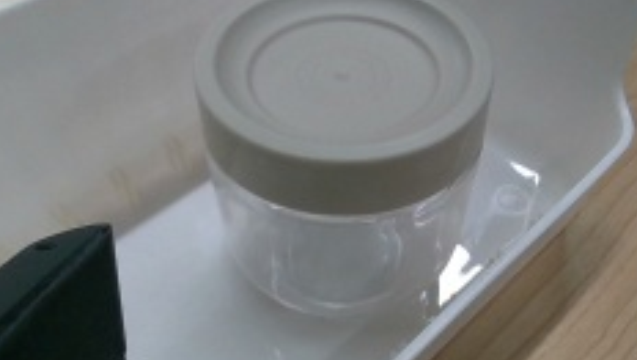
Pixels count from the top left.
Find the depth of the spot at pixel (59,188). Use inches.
In this image, the depth of the spot at pixel (59,188) is roughly 8.4in.
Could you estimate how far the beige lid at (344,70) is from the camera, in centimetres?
The camera is separated from the beige lid at (344,70) by 16.3cm.
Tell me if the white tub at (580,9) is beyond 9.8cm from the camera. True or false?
True
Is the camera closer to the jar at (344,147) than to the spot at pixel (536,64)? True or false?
True
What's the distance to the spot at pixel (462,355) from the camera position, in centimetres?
From the lens, the spot at pixel (462,355) is about 19.8cm away.
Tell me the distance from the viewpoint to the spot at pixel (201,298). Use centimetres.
The spot at pixel (201,298) has a depth from the camera of 21.5cm.
